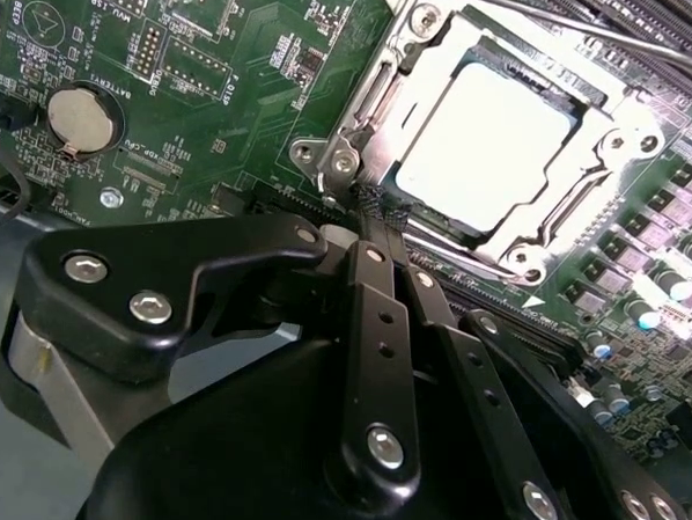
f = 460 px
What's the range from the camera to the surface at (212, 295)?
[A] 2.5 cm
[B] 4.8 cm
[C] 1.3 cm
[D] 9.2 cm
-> D
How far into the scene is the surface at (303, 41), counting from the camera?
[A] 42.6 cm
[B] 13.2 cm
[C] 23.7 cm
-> B
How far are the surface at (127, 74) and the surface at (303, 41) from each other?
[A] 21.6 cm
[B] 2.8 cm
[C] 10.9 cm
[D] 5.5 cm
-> D
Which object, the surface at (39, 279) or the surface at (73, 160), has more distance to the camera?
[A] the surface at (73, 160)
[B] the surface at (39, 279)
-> A
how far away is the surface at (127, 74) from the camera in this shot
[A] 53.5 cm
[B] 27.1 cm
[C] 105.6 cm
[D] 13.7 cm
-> D
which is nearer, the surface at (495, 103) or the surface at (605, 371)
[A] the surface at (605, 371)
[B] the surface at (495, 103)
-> B
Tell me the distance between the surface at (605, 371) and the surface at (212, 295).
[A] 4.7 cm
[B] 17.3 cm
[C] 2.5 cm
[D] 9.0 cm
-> B
